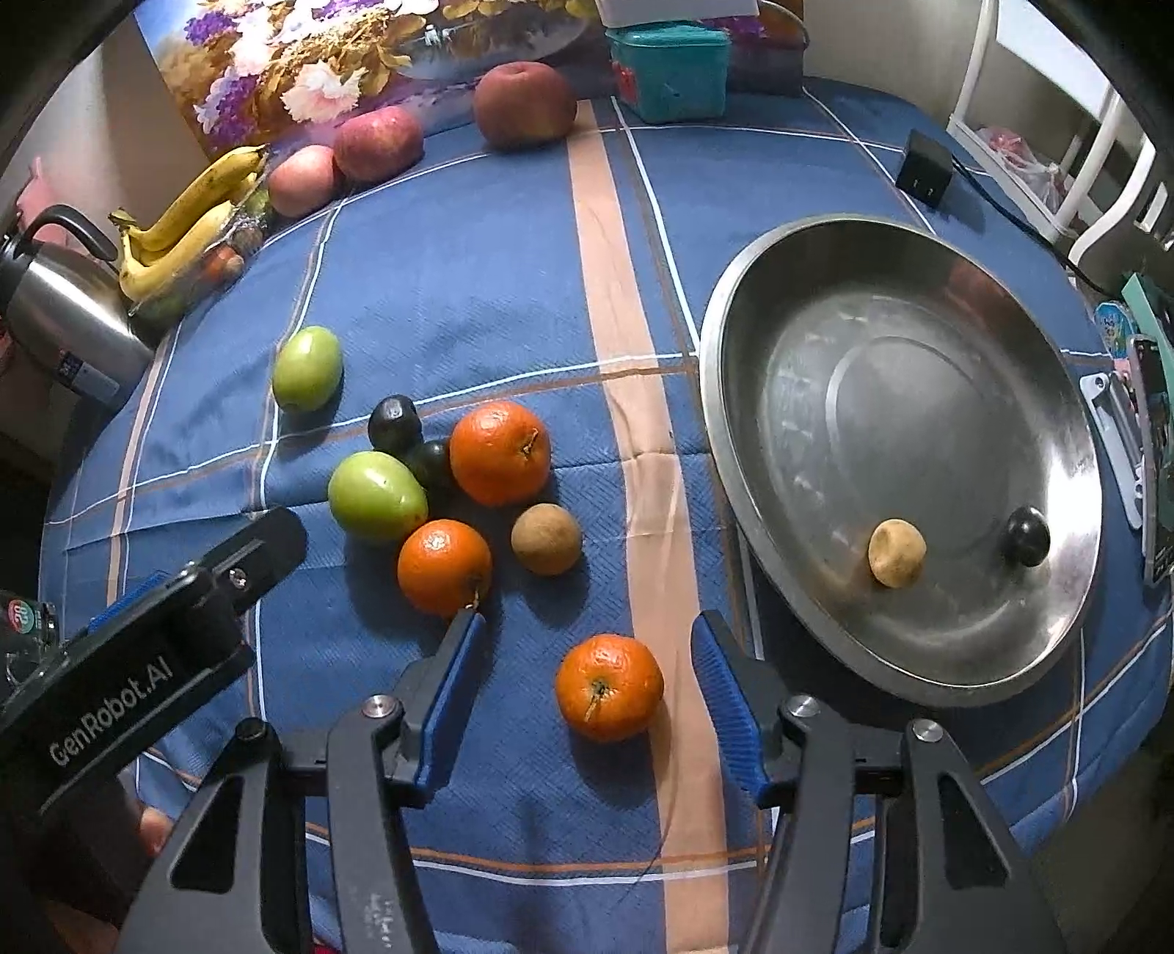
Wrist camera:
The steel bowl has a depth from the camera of 164 mm.
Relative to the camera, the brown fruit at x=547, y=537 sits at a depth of 158 mm.
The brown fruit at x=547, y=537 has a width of 26 mm.
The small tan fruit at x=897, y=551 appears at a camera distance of 137 mm.
